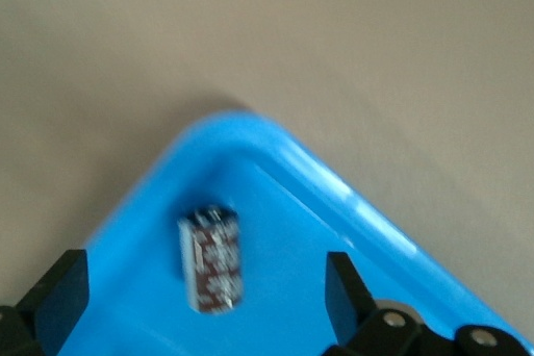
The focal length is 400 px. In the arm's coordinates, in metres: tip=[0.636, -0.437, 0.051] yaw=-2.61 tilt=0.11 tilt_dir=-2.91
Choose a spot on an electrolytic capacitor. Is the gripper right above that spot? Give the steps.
Electrolytic capacitor: at (211, 259)
Going straight down, the gripper lands at: (204, 246)
Offset right in the image ≈ 0.003 m
Offset up in the image ≈ -0.006 m
Image right, in the arm's axes = (cos(yaw), sin(yaw)) = (cos(-2.61), sin(-2.61)) = (-0.862, -0.507)
Image up, in the arm's axes = (-sin(yaw), cos(yaw)) = (0.507, -0.862)
Move = offset right · image right + offset up · image up = 0.003 · (-0.862, -0.507) + (-0.006) · (0.507, -0.862) = (-0.006, 0.004) m
Goal = tip + move = (0.636, -0.437) + (-0.006, 0.004) = (0.630, -0.433) m
Distance to move = √((-0.006)² + 0.004²) = 0.007 m
Lined up (within 0.02 m)? 0.007 < 0.02, so yes
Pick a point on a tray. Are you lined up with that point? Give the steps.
Tray: at (313, 178)
Going straight down, the gripper lands at: (204, 246)
Offset right in the image ≈ 0.052 m
Offset up in the image ≈ 0.032 m
Image right, in the arm's axes = (cos(yaw), sin(yaw)) = (cos(-2.61), sin(-2.61)) = (-0.862, -0.507)
Image up, in the arm's axes = (-sin(yaw), cos(yaw)) = (0.507, -0.862)
Move = offset right · image right + offset up · image up = 0.052 · (-0.862, -0.507) + 0.032 · (0.507, -0.862) = (-0.029, -0.054) m
Goal = tip + move = (0.636, -0.437) + (-0.029, -0.054) = (0.607, -0.491) m
Distance to move = √((-0.029)² + (-0.054)²) = 0.061 m
Lined up (within 0.02 m)? 0.061 ≥ 0.02, so no
